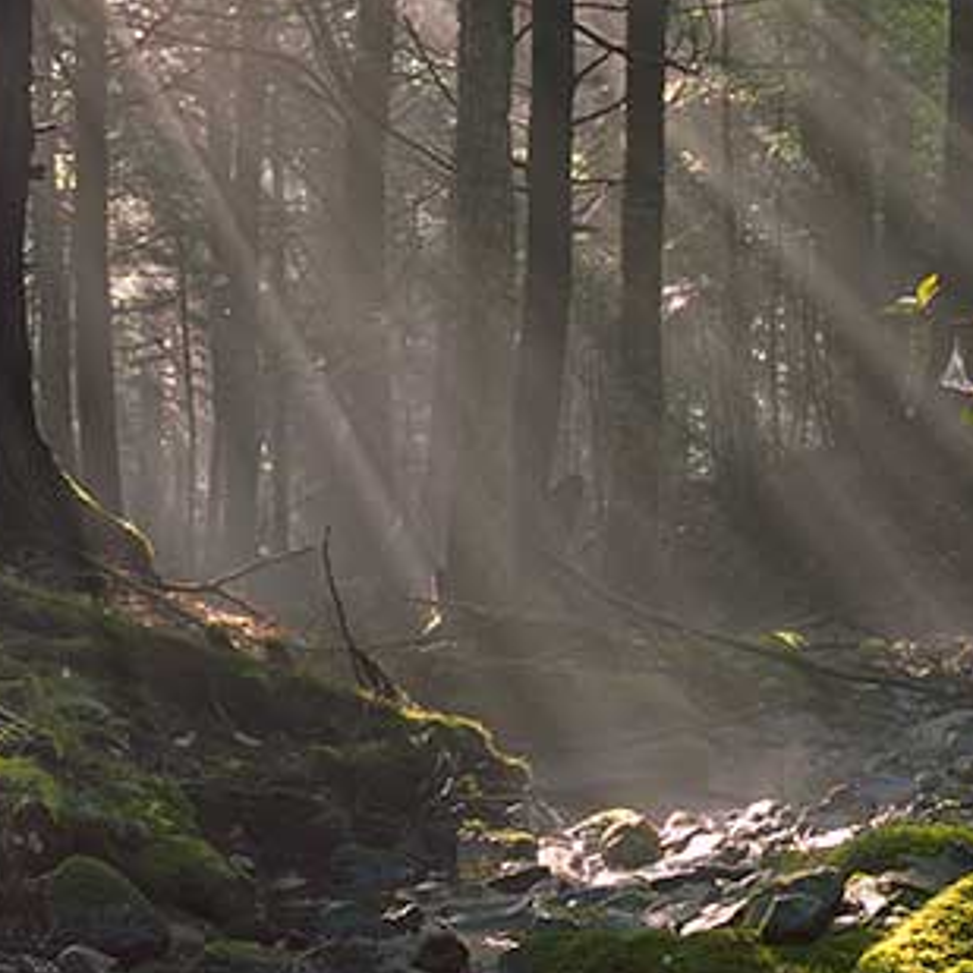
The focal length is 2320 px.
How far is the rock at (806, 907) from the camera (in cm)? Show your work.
Endpoints: (757, 909), (845, 909)
Actual size ~ 25.5 cm
Apparent size = 845 - 757 = 88 px
Depth = focal length * actual size / apparent size = 2320 * 25.5 / 88 = 672.3 cm
